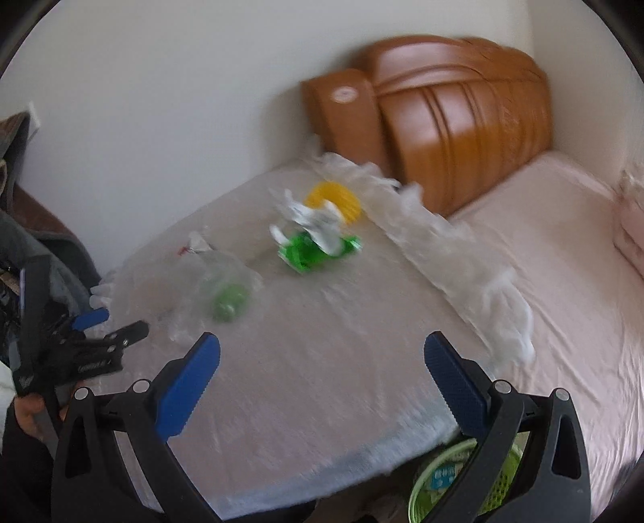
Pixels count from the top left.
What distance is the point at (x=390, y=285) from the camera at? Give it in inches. About 11.3 in.
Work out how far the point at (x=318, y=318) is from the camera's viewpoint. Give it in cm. The camera is 28.4 cm from the point at (x=318, y=318).
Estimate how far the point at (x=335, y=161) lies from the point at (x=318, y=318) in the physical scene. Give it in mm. approx 357 mm
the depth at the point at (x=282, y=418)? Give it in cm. Around 21.7 cm.
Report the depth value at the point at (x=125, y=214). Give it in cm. I'd estimate 46.7 cm.
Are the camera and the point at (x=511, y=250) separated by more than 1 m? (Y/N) N
